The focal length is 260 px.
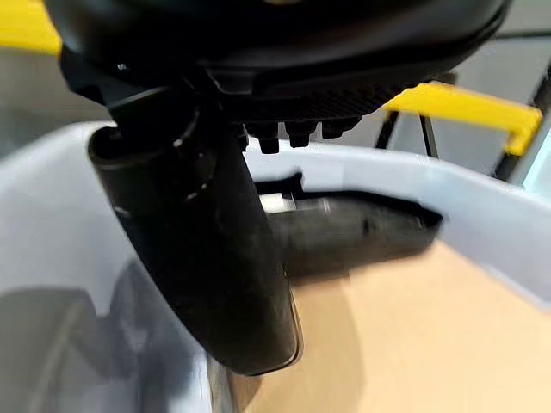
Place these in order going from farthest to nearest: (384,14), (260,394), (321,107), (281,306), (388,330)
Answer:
(388,330) > (260,394) > (281,306) > (321,107) > (384,14)

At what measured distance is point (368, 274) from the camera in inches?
9.55

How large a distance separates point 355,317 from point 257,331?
138 millimetres

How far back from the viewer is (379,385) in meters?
0.149

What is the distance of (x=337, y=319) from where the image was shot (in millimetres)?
194

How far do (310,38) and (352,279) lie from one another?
0.217 m

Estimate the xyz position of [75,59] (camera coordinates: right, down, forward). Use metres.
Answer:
(-0.037, -0.029, 0.048)

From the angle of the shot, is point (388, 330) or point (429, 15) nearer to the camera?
point (429, 15)

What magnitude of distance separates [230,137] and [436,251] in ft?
0.943

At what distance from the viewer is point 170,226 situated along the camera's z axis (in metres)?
0.060

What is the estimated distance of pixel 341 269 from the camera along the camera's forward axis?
22.9cm

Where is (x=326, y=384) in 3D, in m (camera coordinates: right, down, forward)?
(0.029, 0.097, 0.148)

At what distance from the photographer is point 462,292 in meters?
0.227

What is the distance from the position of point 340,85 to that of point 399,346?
0.184 meters

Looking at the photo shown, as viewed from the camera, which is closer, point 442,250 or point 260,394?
point 260,394

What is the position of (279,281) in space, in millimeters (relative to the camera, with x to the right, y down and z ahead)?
(1, 22, 86)

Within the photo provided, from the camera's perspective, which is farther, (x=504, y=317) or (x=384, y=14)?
(x=504, y=317)

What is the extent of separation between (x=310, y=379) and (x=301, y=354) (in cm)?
1.6

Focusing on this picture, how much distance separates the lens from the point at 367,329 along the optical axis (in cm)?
18.8

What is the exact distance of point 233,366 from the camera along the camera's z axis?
9.3 cm

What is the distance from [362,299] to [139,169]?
20.6 cm

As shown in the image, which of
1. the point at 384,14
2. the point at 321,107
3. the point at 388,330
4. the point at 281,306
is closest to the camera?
the point at 384,14

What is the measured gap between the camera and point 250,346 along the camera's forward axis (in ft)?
0.283
